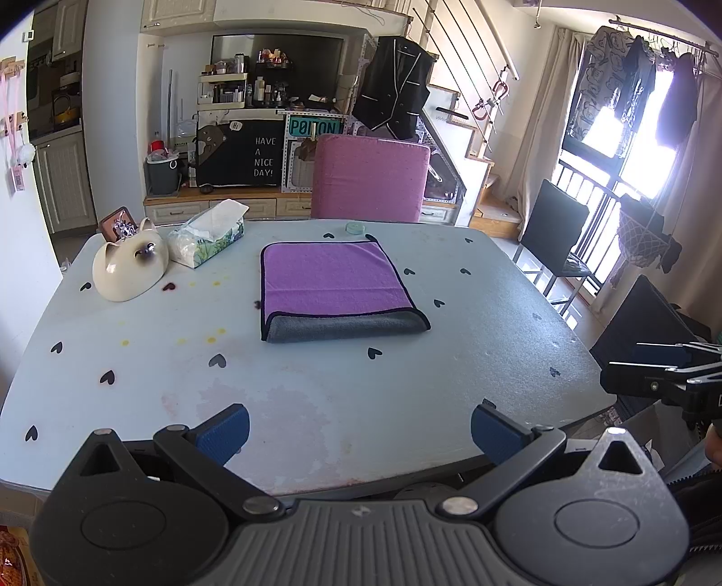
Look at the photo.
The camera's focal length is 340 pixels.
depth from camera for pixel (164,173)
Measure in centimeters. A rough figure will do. 186
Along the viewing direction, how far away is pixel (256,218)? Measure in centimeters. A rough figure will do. 224
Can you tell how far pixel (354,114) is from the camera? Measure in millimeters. 1841
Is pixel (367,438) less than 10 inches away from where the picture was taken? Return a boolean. false
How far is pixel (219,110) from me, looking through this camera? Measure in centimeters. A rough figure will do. 170
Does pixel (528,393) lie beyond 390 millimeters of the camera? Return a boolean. true
